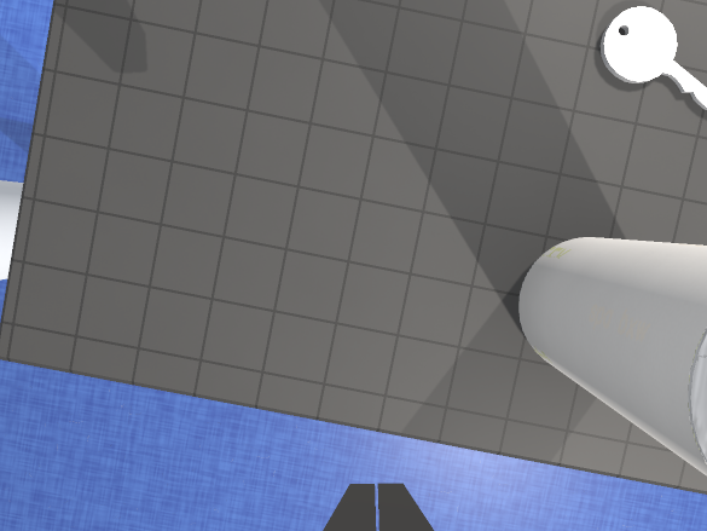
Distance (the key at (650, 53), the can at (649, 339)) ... 0.147 m.
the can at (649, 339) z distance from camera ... 0.143 m.
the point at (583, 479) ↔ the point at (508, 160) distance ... 1.004 m.
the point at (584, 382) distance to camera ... 0.195 m.
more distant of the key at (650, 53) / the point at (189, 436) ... The point at (189, 436).
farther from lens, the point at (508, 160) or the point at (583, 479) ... The point at (583, 479).
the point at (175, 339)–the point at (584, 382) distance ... 0.151 m.
